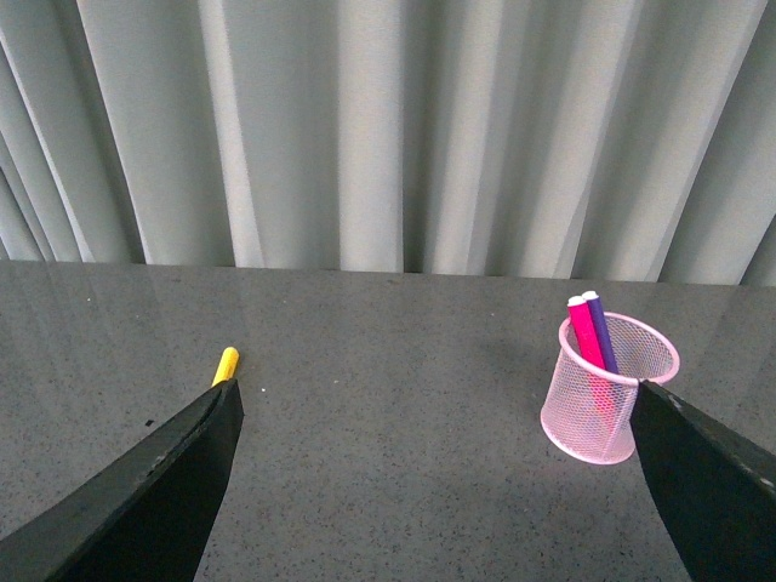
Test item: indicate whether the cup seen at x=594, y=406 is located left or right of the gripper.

Right.

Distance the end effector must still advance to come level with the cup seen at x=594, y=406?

203 mm.

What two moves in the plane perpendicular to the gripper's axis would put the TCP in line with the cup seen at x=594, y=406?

Right 151 mm, down 190 mm.

